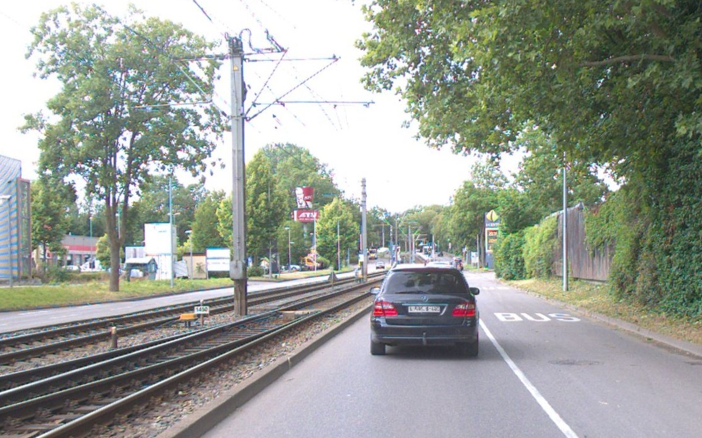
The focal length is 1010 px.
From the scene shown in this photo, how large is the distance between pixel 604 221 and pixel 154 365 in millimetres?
24416

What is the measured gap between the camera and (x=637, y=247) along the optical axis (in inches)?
1114

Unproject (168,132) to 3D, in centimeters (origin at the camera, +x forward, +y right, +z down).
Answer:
(5478, -957, -436)

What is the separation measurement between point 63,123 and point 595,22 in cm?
4529

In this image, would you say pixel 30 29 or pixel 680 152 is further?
pixel 30 29

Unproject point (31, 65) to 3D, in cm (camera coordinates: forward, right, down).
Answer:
(5287, -1596, -734)

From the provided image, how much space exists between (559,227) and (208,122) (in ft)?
63.5

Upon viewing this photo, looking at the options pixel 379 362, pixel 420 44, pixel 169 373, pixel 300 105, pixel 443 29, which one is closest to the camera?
pixel 169 373

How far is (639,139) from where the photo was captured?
27.2 metres

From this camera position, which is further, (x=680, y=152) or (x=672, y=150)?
(x=672, y=150)

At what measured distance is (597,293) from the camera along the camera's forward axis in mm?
36538

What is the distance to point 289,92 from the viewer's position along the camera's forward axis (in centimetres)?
3014

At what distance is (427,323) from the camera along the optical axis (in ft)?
50.3

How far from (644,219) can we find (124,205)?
32314 mm

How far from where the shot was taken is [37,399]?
11.4 m

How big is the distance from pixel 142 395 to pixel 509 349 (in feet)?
25.2

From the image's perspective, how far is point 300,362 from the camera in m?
15.1

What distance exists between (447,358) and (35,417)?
750cm

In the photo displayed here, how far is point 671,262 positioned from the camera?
75.3 ft

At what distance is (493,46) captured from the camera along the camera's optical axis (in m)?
15.1

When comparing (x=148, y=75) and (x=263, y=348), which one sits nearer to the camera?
(x=263, y=348)

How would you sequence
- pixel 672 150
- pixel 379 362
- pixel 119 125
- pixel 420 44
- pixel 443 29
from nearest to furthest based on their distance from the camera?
pixel 379 362 < pixel 443 29 < pixel 420 44 < pixel 672 150 < pixel 119 125

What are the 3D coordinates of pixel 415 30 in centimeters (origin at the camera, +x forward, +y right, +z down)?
(2073, 131, -366)
